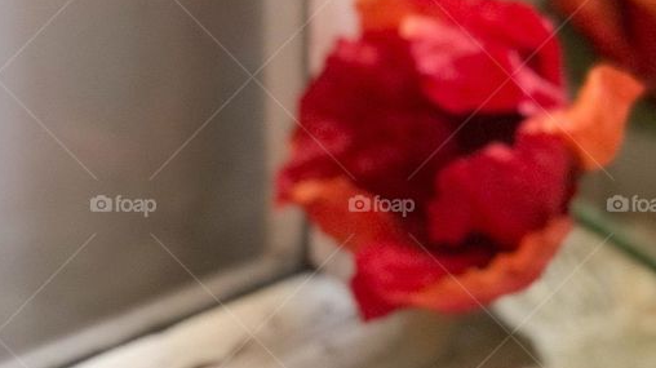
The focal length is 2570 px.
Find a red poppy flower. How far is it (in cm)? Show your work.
Location: (447, 146)
Edges: (357, 301), (530, 7)
Size in the image = √((530 − 357)² + (301 − 7)²) = 341 px
Physical size ≈ 9.9 cm
Distance from the camera = focal length × physical size / size in the image = 2570 × 9.9 / 341 = 74.6 cm
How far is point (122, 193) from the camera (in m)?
0.77
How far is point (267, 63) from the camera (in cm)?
81.1
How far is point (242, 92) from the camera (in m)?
0.81
